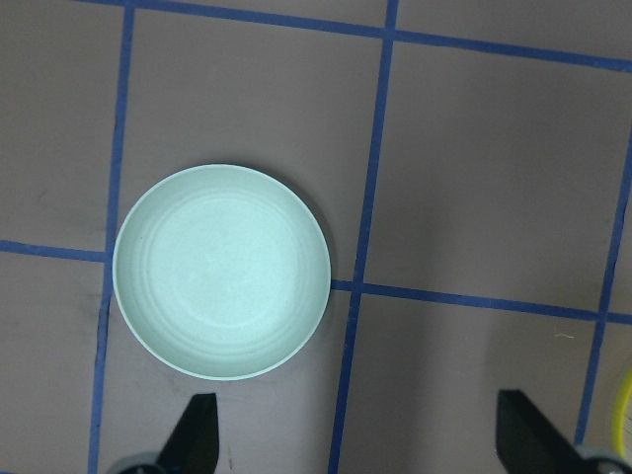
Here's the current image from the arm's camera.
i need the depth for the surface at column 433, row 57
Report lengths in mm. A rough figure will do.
432
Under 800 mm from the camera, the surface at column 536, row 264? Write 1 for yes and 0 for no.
1
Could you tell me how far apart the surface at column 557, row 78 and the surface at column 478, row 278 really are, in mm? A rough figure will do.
205
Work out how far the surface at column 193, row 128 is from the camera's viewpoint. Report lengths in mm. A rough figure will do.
438
